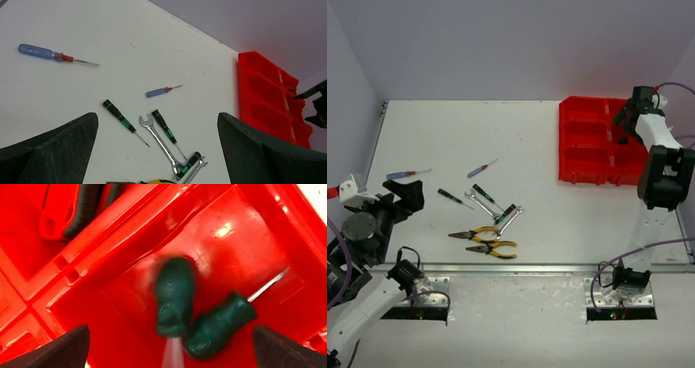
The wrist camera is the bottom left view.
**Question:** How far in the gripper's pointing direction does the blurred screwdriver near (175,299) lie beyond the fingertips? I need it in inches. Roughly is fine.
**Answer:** 2 in in the pointing direction.

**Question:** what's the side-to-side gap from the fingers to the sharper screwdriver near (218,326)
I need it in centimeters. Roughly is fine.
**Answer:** That's 3 cm to the right.

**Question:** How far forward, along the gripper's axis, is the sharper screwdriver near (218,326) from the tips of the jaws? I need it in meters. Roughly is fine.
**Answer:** Estimated 0.03 m.

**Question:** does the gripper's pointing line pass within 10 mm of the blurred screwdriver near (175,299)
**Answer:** Nope

